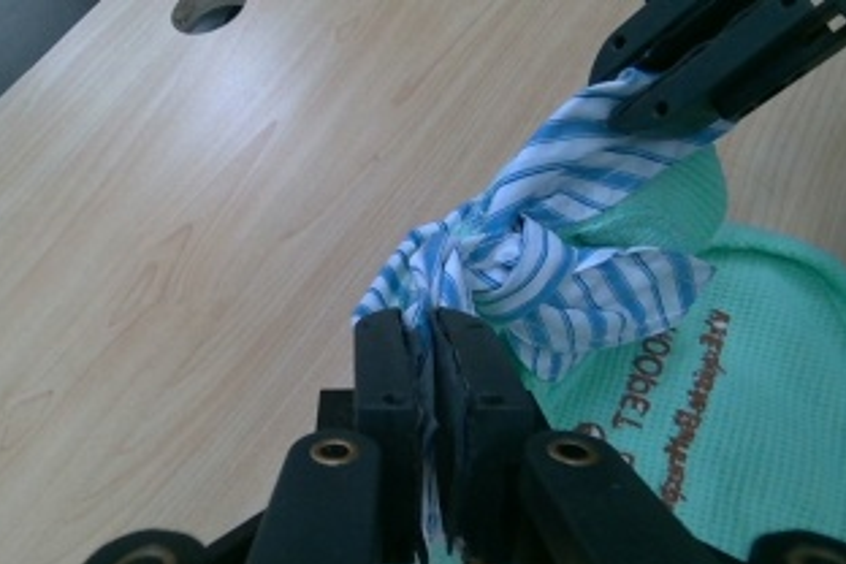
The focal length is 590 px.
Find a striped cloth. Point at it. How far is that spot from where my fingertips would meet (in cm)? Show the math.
Where the fingertips would meet: pixel (408, 364), depth ≈ 11.4 cm
Striped cloth: pixel (543, 315), depth ≈ 13.6 cm
Forward = object depth - fingertip depth = 13.6 - 11.4 = 2.2 cm
Right of the fingertips ≈ 3.3 cm
Down from the fingertips ≈ -1.0 cm
Straight-line distance = sqrt(forward^2 + right^2 + down^2) = sqrt(2.2^2 + 3.3^2 + (-1.0)^2) = 4.1 cm
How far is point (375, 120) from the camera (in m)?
0.29
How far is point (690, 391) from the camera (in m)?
0.20
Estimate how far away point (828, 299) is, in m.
0.21
